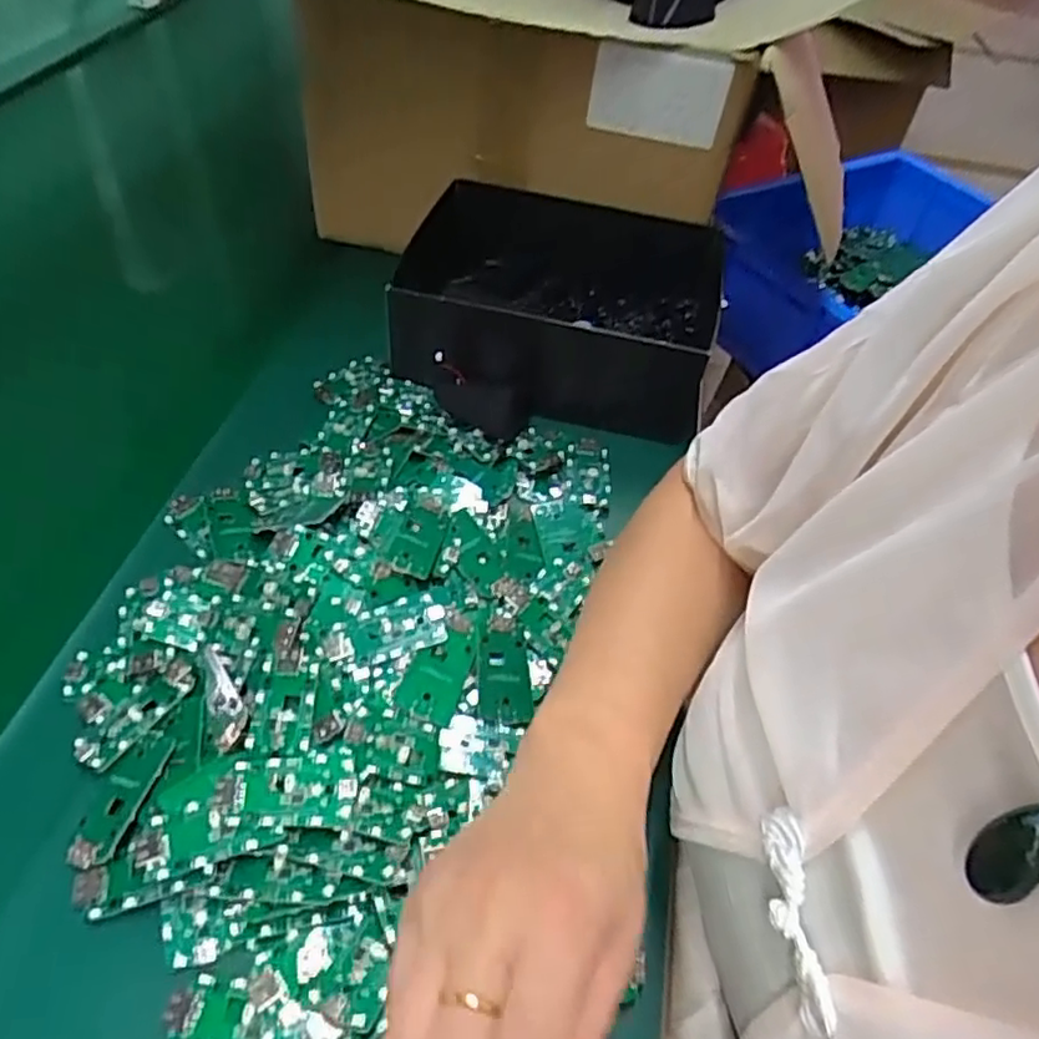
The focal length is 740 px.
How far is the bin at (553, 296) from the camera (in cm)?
60.3
